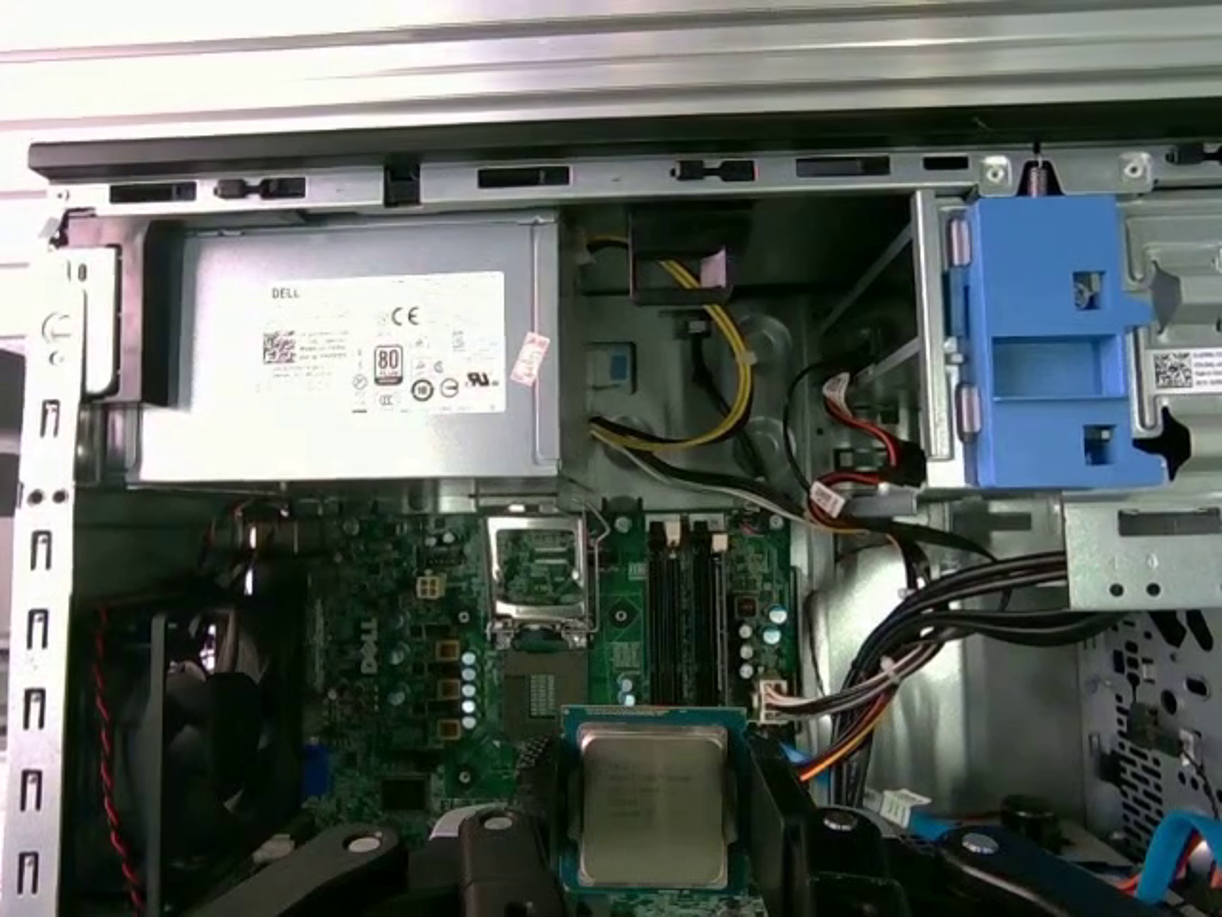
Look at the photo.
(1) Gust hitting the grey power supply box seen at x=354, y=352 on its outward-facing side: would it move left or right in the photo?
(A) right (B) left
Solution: A
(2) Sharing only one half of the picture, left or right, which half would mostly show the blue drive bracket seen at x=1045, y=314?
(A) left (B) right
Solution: B
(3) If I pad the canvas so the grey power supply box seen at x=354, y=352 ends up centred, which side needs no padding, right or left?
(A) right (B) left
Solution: A
